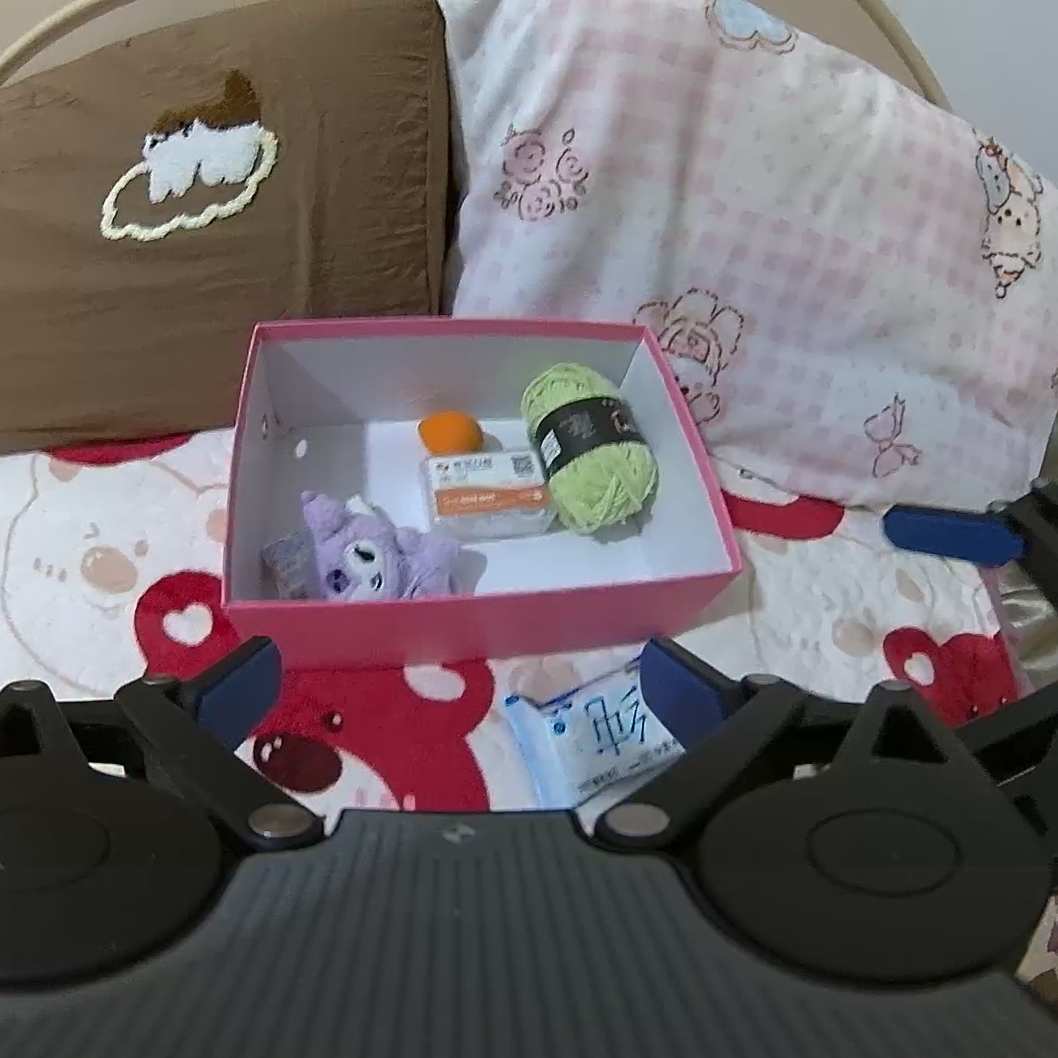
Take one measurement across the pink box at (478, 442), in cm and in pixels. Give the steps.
Actual size ~ 22.6 cm
Edge pixels: (474, 319), (486, 658)
Size in the image = sqrt((486 - 474)**2 + (658 - 319)**2) = 339 px
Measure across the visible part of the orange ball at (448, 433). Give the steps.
Actual size ~ 4.6 cm
Edge pixels: (419, 436), (480, 430)
Size in the image = sqrt((480 - 419)**2 + (436 - 430)**2) = 61 px
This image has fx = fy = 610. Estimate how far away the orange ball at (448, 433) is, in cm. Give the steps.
Depth = focal length * actual size / size in the image = 610 * 4.6 / 61 = 46.0 cm
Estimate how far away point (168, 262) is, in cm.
38.1
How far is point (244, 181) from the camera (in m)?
0.36
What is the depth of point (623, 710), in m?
0.35
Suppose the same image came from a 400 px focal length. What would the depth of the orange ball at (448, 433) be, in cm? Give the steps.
Depth = focal length * actual size / size in the image = 400 * 4.6 / 61 = 30.2 cm
